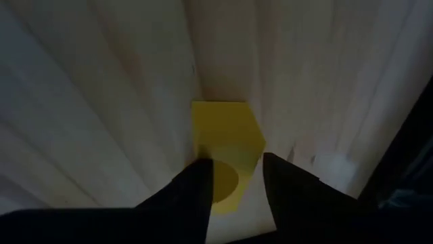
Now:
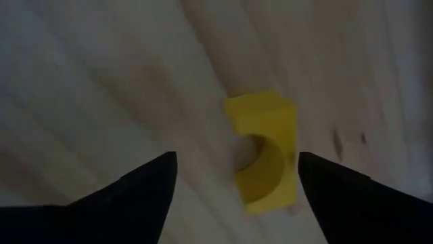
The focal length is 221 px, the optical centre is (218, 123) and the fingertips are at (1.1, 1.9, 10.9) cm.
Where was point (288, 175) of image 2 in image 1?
[242, 184]
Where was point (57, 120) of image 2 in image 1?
out of view
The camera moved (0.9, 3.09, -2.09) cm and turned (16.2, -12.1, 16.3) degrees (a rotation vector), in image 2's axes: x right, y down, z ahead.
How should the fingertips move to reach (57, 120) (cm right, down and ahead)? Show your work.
Same point in image 1: out of view, so can't triangulate
Depth ≈ 11.1 cm
Right of the camera = (x - centre x) × depth / focal length = (57 - 218) × 11.1 / 221 = -8.1 cm
Down from the camera = (y - centre y) × depth / focal length = (120 - 123) × 11.1 / 221 = -0.2 cm
From the fingertips = (right, down, depth) - fingertips = (-8.1, -0.2, 11.1) - (1.1, 1.9, 10.9) = (-9.2, -2.1, 0.2) cm
Between the fingers? no
